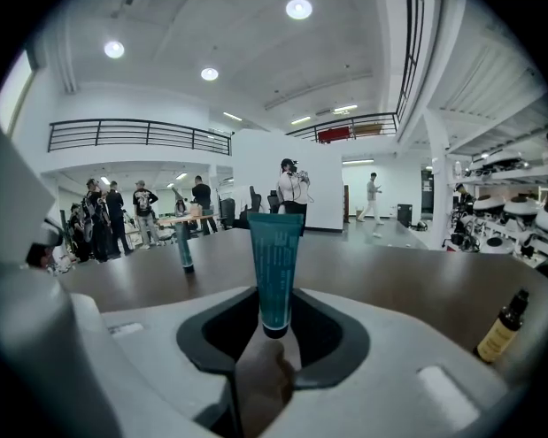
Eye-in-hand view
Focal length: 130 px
(1) Not the pixel distance, the real one: how far is the point at x=391, y=143 from the point at x=158, y=163 (inches)? Number only.
Solution: 276.3
(2) At what distance from the camera does the point at x=158, y=163 appear (inches)? Number only.
Solution: 122.0
(3) i need the depth for the point at x=337, y=253
Measure in inches. Number only.
Solution: 12.6
(4) Work out how far the point at x=291, y=155 is from the camera's viewpoint. Measure in inches. Number only.
Solution: 135.6
(5) Tell me the distance between the camera and the point at x=274, y=241. Measure in inches. Number only.
Solution: 3.3
(6) Which of the point at x=299, y=262 and the point at x=341, y=278 is at the greater distance from the camera?
Solution: point at x=299, y=262
